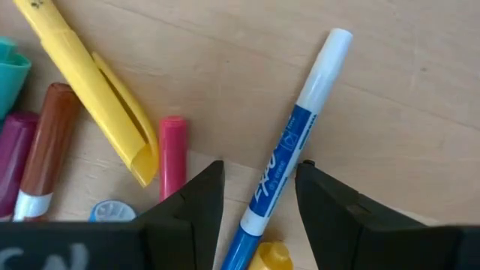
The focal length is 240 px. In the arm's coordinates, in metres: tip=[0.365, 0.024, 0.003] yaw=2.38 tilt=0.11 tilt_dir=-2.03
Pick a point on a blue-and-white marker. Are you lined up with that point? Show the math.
Blue-and-white marker: at (289, 159)
Where the gripper would land: (265, 176)
Offset right in the picture: about 0.010 m
Offset up in the picture: about 0.010 m
Picture right, in the arm's axes = (cos(yaw), sin(yaw)) = (cos(2.38), sin(2.38)) = (-0.724, 0.690)
Picture up, in the arm's axes = (-sin(yaw), cos(yaw)) = (-0.690, -0.724)
Move = offset right * picture right + offset up * picture up = 0.010 * (-0.724, 0.690) + 0.010 * (-0.690, -0.724) = (-0.014, 0.000) m
New position = tip + move = (0.365, 0.024) + (-0.014, 0.000) = (0.351, 0.024) m
Distance to move = sqrt((-0.014)^2 + 0.000^2) = 0.014 m
Lined up (within 0.02 m)? 0.014 < 0.02, so yes
